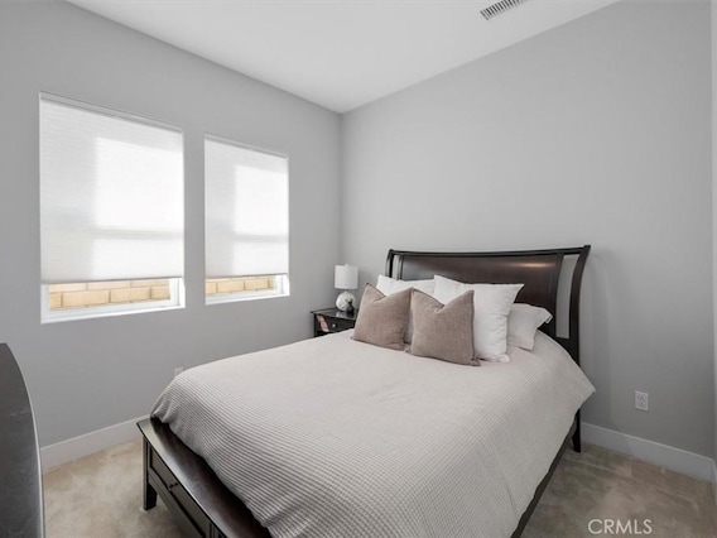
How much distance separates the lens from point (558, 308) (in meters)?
2.51

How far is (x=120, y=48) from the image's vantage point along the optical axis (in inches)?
96.2

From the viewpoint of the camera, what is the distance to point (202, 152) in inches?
113

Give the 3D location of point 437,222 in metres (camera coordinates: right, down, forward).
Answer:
(0.69, -0.41, 3.20)

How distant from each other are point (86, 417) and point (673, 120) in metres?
4.03

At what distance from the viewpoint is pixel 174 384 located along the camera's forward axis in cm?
178

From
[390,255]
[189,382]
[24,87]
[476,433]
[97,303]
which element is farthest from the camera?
[390,255]

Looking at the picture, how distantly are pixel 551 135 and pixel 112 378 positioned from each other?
346 cm

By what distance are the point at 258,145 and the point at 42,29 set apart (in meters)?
1.52

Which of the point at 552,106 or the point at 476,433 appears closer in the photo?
the point at 476,433

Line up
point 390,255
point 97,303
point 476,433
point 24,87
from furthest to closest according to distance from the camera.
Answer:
1. point 390,255
2. point 97,303
3. point 24,87
4. point 476,433

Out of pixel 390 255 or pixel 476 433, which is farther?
pixel 390 255

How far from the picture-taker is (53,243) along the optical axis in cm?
221

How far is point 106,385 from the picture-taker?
2.41 metres

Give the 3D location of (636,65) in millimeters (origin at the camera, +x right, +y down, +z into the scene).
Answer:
(1698, -1246, 2238)

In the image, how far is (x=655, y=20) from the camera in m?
2.17

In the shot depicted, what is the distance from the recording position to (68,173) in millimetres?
2252

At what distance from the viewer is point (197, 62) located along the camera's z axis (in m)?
2.84

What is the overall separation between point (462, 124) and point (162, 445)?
2996mm

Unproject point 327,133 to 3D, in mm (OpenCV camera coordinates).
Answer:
(-335, -1456, 3880)

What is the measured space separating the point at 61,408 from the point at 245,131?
2422mm

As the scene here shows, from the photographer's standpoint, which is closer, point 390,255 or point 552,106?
point 552,106

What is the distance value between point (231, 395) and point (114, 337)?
1.43 m
